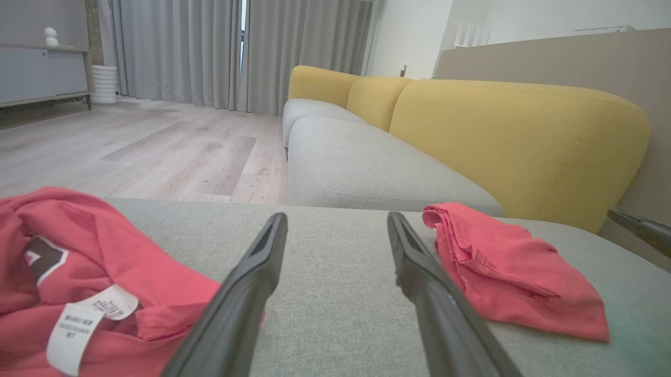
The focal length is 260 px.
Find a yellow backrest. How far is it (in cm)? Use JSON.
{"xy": [513, 131], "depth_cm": 76.2}
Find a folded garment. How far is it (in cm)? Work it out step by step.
Position in the image: (502, 273)
Opposite edges: (434, 247), (604, 310)
Apparent size = sqrt((604 - 434)^2 + (310 - 247)^2) = 181 px
Actual size: about 17.4 cm
Distance = focal length * actual size / apparent size = 260 * 17.4 / 181 = 25.0 cm
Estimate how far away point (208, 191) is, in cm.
119.0
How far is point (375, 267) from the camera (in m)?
0.279
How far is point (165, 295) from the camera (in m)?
0.169
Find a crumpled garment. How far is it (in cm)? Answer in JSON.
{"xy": [104, 273], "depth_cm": 17.4}
